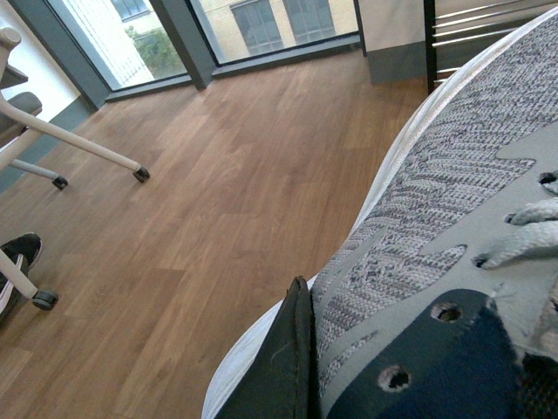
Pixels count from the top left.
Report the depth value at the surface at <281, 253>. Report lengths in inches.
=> Its depth is about 31.9 in.
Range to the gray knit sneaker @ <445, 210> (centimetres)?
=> About 8.3 cm.
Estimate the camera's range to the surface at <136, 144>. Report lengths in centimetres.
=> It's about 165.1 cm away.
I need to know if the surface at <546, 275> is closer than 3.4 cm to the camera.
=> no
